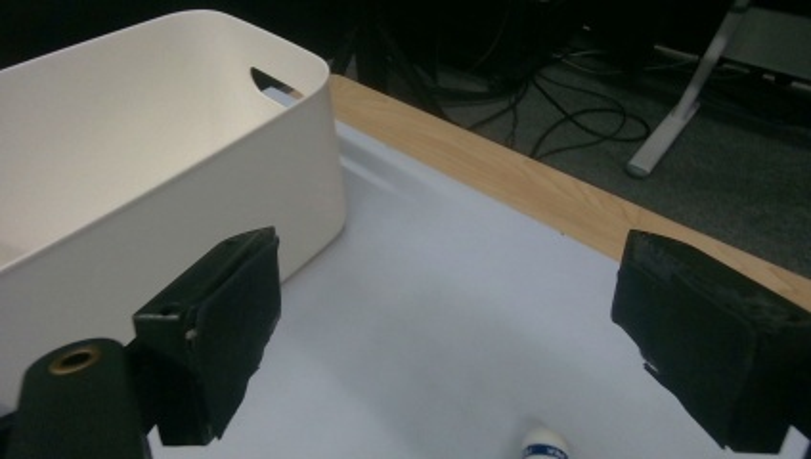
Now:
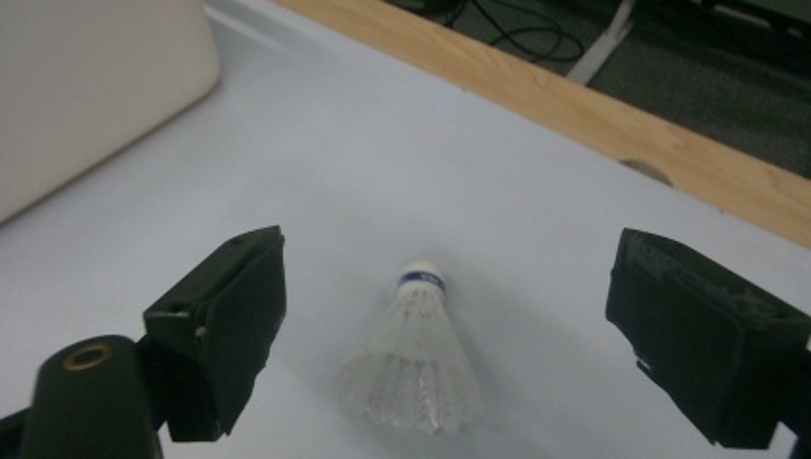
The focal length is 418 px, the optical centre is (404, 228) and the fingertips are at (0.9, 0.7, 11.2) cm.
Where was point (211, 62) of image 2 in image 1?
[340, 208]
